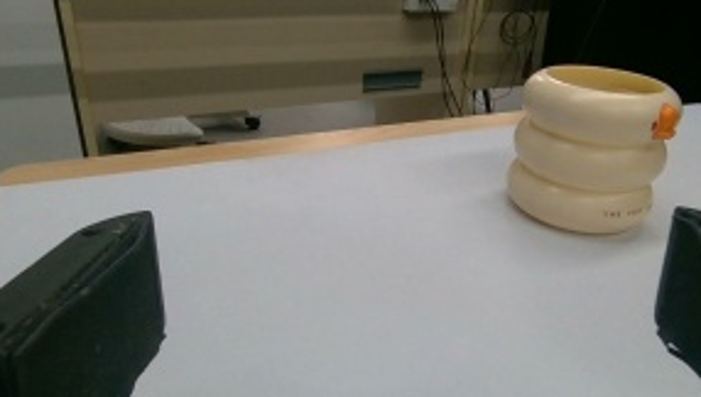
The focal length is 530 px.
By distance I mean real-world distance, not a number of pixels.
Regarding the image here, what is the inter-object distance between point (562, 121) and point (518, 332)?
144 mm

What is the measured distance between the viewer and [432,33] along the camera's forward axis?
1.67 meters

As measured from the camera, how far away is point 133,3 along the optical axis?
1.30 metres

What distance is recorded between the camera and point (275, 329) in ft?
0.88

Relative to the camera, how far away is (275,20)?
1.45 m

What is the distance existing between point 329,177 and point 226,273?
0.15 meters

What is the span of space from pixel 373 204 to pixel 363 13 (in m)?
1.27

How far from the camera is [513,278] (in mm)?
319

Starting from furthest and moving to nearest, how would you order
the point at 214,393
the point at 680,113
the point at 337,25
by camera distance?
the point at 337,25 > the point at 680,113 > the point at 214,393

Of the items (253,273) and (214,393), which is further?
(253,273)

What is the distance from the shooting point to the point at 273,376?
24.0 cm

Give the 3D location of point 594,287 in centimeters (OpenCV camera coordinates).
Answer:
(14.5, 5.3, 31.4)

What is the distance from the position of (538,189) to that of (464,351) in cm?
15.6

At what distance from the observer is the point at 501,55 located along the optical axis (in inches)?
71.21

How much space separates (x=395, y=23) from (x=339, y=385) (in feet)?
4.91

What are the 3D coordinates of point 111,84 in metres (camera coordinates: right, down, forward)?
(-0.615, -0.293, 1.369)

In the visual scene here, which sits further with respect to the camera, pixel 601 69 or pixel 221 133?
pixel 221 133

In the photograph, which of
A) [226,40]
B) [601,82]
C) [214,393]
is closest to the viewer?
[214,393]

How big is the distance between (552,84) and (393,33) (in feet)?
4.38

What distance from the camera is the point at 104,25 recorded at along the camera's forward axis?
129.6cm

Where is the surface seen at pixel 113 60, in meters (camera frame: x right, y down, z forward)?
(-0.597, -0.350, 1.343)

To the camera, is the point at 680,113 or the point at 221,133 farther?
the point at 221,133

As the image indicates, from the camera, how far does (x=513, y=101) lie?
6.506 ft
